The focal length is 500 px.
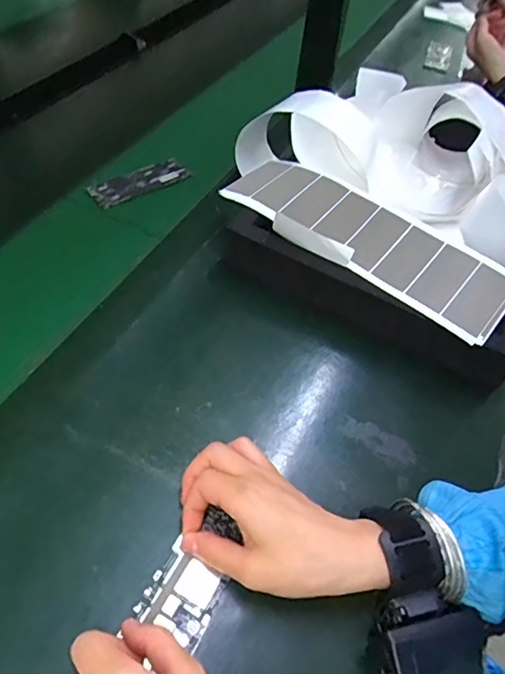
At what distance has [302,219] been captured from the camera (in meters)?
0.579

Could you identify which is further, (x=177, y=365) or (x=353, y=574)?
(x=177, y=365)

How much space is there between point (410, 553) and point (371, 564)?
2.5 centimetres

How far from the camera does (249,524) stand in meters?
0.311

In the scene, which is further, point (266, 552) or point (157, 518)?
point (157, 518)

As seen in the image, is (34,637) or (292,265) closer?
(34,637)

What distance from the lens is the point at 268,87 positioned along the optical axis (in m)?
0.789

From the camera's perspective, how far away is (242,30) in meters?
1.409

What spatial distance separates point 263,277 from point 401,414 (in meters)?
0.181

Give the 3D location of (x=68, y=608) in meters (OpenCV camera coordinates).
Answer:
(-0.115, 0.169, 0.313)

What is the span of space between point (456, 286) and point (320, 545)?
31.1cm

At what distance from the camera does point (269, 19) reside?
1.334m

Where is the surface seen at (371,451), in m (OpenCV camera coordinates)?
(0.097, 0.093, 0.408)

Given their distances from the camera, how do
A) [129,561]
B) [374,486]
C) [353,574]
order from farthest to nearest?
[374,486] > [129,561] > [353,574]

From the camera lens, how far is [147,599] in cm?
32.1

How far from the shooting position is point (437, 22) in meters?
1.126

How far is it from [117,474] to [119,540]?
4.7cm

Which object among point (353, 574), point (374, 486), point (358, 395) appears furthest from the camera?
point (358, 395)

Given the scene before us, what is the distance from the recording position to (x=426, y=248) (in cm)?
49.9

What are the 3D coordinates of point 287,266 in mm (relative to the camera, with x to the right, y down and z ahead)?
(33, -66, 472)

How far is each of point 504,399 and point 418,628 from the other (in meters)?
0.239

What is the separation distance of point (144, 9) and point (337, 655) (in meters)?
1.746

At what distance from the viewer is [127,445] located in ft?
1.261
